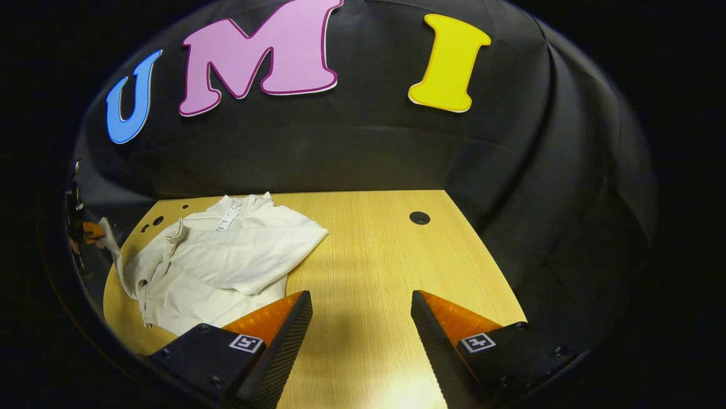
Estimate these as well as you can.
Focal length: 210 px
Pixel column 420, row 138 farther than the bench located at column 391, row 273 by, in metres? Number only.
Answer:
0.114
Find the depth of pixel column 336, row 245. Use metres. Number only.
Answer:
0.412
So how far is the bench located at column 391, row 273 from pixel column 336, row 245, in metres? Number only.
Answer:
0.132
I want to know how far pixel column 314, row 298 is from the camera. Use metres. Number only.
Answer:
0.300
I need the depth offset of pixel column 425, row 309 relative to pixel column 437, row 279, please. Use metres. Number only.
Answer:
-0.240
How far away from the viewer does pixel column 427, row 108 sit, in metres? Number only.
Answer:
0.405
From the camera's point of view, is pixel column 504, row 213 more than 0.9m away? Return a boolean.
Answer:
false
